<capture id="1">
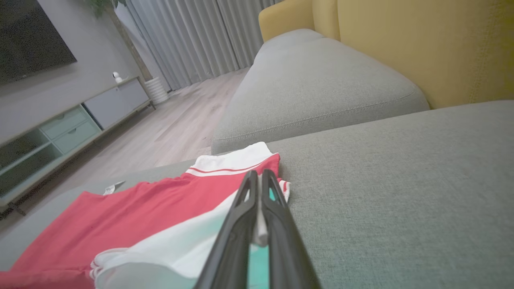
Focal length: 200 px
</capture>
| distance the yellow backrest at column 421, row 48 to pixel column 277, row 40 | 1649 mm. |
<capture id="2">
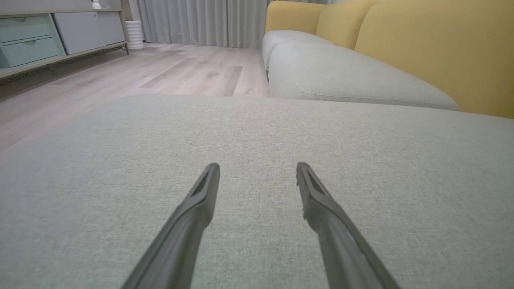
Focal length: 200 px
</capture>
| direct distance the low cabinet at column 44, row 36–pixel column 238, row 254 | 2181 mm. |
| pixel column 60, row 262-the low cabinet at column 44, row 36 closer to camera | Pixel column 60, row 262. |
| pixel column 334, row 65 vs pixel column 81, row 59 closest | Pixel column 334, row 65. |
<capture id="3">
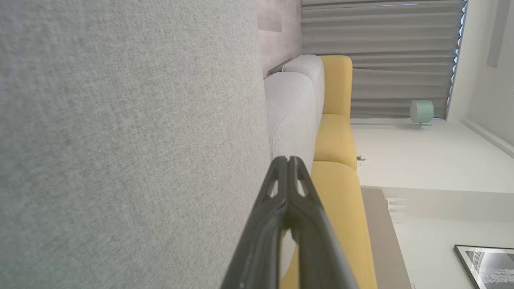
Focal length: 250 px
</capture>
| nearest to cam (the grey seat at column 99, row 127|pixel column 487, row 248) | The grey seat at column 99, row 127. |
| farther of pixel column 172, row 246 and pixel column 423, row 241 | Pixel column 423, row 241. |
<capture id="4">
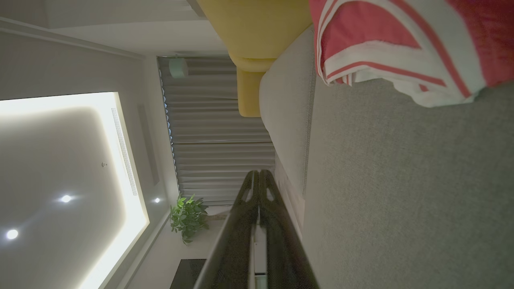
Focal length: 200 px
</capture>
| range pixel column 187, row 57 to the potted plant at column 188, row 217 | 2669 mm. |
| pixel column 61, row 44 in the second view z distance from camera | 1488 mm. |
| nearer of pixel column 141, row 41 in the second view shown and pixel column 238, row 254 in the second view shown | Pixel column 238, row 254 in the second view shown. |
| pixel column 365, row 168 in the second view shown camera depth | 213 mm. |
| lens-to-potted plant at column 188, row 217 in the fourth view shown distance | 3338 mm. |
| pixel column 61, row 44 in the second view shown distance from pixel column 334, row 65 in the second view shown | 2085 mm. |
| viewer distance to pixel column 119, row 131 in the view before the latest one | 138 mm. |
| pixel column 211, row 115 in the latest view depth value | 3594 mm. |
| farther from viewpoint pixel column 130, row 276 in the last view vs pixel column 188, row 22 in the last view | Pixel column 130, row 276 in the last view. |
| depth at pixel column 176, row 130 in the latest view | 3684 mm. |
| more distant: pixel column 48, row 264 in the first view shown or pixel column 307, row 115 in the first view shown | Pixel column 307, row 115 in the first view shown. |
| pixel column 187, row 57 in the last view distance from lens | 3253 mm. |
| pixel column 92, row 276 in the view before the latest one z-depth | 128 mm. |
